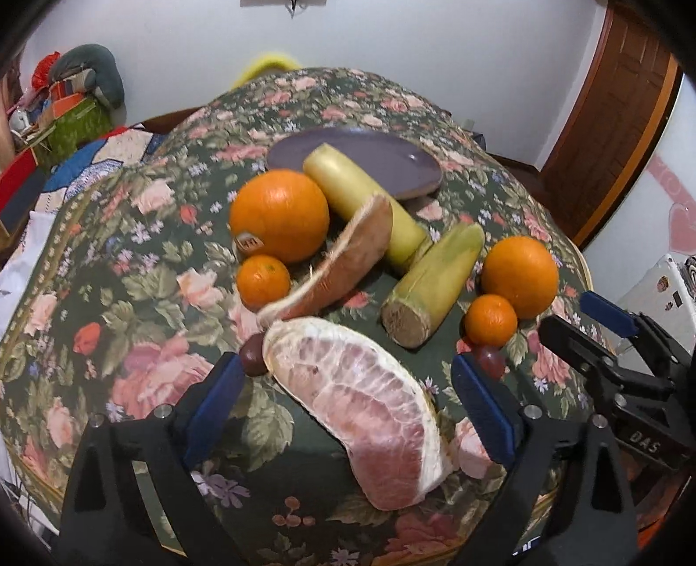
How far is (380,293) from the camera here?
18.0 centimetres

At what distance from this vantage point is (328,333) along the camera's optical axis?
0.436ft

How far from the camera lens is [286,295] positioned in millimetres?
161

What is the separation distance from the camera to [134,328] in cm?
12.2

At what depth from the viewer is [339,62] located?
3.481 feet

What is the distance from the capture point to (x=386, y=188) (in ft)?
0.782

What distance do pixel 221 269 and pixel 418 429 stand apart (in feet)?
0.505

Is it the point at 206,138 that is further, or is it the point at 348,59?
the point at 348,59

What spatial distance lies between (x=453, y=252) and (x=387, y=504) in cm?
15.1

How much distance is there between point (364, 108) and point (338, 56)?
101.3 cm

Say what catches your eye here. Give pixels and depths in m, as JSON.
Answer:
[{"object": "dark grape", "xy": [254, 358], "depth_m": 0.128}, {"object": "big peeled pomelo wedge", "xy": [370, 415], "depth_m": 0.111}, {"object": "small mandarin", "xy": [491, 320], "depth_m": 0.150}, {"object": "purple plate", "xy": [392, 164], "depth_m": 0.287}, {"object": "sticker", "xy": [249, 243], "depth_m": 0.156}]

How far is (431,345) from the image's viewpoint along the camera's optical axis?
0.159m

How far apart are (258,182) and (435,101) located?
1.672 metres

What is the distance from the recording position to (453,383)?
105 millimetres

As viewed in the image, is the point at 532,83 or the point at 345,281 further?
the point at 532,83

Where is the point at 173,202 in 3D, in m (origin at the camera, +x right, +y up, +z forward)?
(-0.156, 0.071, 0.197)

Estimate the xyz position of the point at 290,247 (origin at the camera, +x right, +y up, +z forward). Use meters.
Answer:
(-0.035, 0.022, 0.164)

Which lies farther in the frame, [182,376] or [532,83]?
[532,83]
